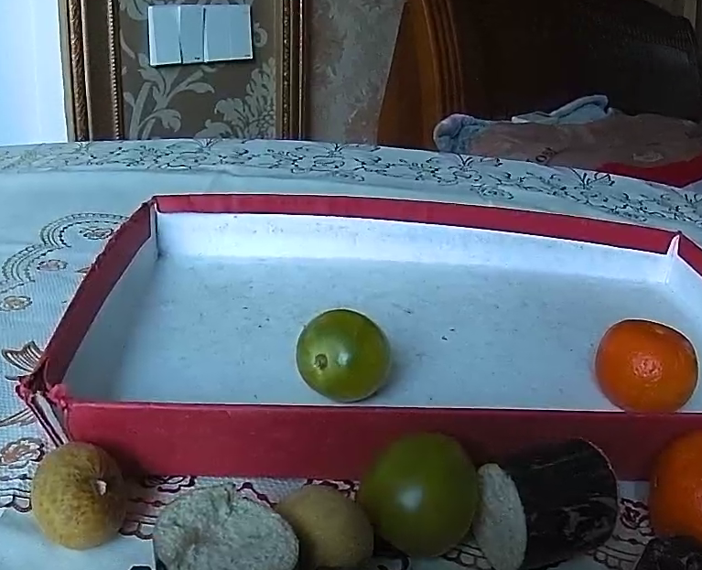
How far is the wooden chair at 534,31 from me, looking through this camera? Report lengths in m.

I'd say 1.467 metres.

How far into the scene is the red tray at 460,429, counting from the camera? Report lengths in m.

The red tray at 460,429 sits about 0.200 metres away.

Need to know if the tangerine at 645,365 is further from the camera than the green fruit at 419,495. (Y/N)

Y

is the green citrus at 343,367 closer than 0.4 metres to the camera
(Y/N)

Y

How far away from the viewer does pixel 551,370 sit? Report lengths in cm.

Its depth is about 29.0 centimetres.

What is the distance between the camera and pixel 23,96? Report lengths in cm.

It's about 82.8 centimetres away.

